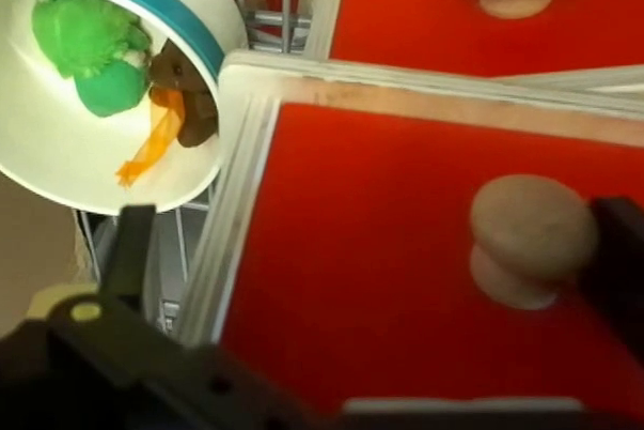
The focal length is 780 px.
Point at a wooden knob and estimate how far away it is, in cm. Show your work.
Location: (527, 234)
Edges: (532, 310), (535, 176)
Apparent size = √((535 - 532)² + (310 - 176)²) = 134 px
Actual size ≈ 2.7 cm
Depth = focal length × actual size / apparent size = 780 × 2.7 / 134 = 15.7 cm
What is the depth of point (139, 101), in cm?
36.1
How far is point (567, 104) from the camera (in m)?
0.189
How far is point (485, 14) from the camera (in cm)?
25.2
